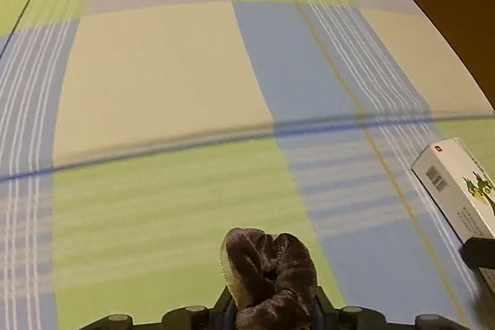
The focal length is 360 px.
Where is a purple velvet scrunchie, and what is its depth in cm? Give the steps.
Position in the image: (270, 272)
Edges: (229, 292), (317, 275)
Size in pixels = sqrt((317 - 229)^2 + (292 - 275)^2) = 90 px
True size ≈ 3.6 cm
Depth = focal length * true size / size in pixels = 360 * 3.6 / 90 = 14.4 cm
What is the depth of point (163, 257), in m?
0.176
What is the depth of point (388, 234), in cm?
21.1
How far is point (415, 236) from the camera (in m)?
0.215
